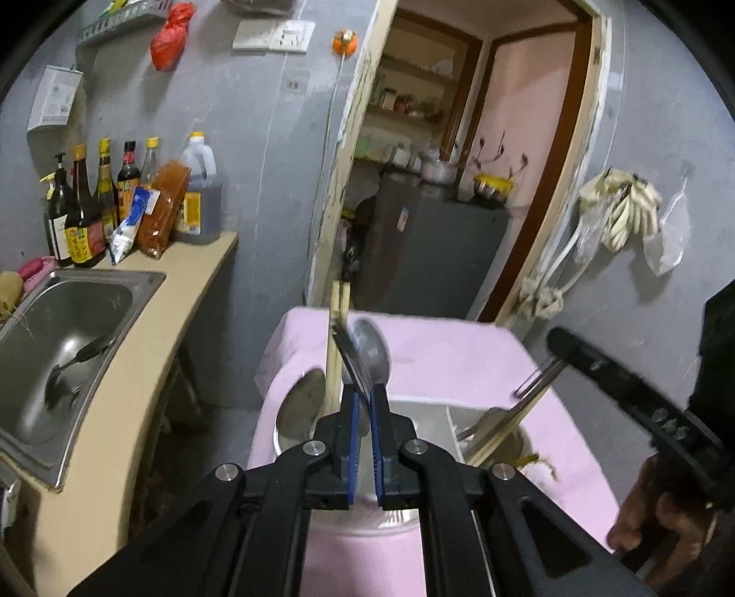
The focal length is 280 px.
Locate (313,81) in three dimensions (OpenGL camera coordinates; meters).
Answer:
(-0.109, 0.516, -0.442)

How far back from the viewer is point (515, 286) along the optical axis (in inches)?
35.94

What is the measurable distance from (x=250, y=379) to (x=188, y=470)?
424mm

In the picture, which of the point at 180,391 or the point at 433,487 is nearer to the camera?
the point at 433,487

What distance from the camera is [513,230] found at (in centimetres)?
114.5

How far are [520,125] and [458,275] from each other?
89.8cm

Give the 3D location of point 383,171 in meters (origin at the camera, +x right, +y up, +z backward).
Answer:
(0.128, 0.969, -1.657)

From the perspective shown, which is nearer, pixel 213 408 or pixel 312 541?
pixel 312 541

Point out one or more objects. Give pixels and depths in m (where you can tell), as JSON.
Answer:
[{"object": "flat dark utensil handle", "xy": [352, 356]}, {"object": "white round divided utensil holder", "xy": [416, 413]}, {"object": "steel spoon", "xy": [301, 407]}, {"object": "steel sink", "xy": [69, 322]}, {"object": "pink cloth-covered table", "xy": [460, 349], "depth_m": 0.459}]

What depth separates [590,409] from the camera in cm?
66.2

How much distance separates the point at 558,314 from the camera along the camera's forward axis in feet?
2.80

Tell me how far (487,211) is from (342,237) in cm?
84.7

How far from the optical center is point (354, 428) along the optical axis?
0.302ft

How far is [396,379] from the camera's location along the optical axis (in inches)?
14.26

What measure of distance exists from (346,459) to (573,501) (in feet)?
1.29

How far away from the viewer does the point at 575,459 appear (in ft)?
1.02

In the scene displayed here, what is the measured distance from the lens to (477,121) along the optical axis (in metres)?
1.37

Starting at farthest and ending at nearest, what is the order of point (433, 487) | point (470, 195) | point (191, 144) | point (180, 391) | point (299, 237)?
point (470, 195) → point (180, 391) → point (299, 237) → point (191, 144) → point (433, 487)
